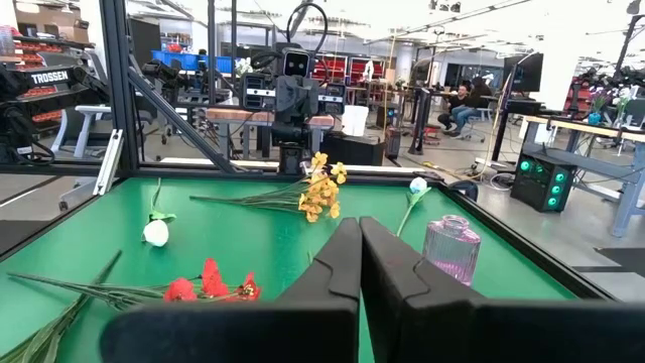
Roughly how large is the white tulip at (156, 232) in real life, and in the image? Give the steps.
Real span: about 3.5 cm
Edges: (156, 220), (156, 245)
Span in pixels = 245 - 220 = 25 px
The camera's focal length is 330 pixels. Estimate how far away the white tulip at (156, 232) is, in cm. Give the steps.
Distance = focal length * real span / span in pixels = 330 * 3.5 / 25 = 46.2 cm
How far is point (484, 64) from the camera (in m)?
4.906
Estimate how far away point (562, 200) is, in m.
3.006
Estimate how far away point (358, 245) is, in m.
0.081
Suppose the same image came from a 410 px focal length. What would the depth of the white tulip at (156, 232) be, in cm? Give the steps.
Distance = focal length * real span / span in pixels = 410 * 3.5 / 25 = 57.4 cm
